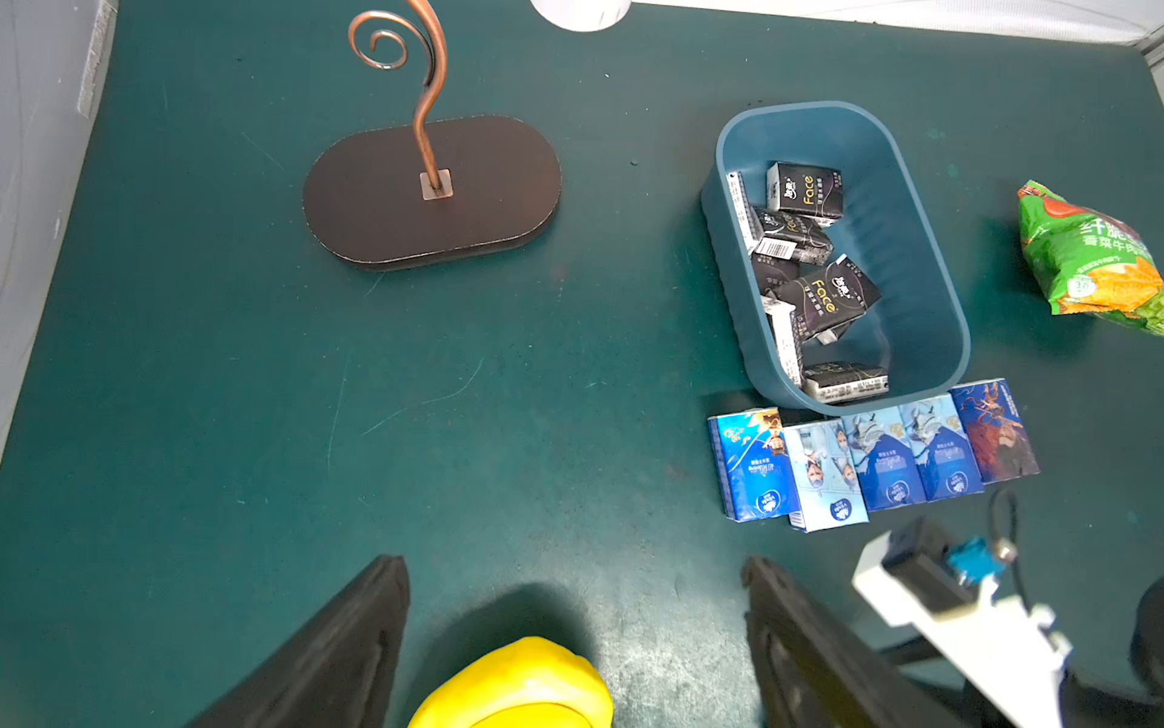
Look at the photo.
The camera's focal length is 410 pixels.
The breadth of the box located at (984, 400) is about 4.7 centimetres.
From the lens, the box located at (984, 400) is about 33.5 centimetres away.
